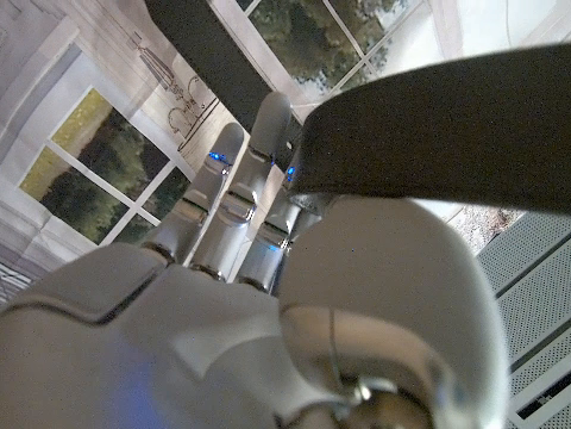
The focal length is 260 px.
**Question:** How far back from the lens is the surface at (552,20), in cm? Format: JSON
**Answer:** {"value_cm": 43.2}

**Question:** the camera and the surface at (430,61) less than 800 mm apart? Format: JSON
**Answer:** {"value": true}

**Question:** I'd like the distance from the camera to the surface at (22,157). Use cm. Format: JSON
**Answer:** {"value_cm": 30.7}

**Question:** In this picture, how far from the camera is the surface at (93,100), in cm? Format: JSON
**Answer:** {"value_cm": 31.5}

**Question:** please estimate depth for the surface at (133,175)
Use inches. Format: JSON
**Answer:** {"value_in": 14.2}

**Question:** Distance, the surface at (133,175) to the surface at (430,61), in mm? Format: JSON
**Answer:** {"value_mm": 416}

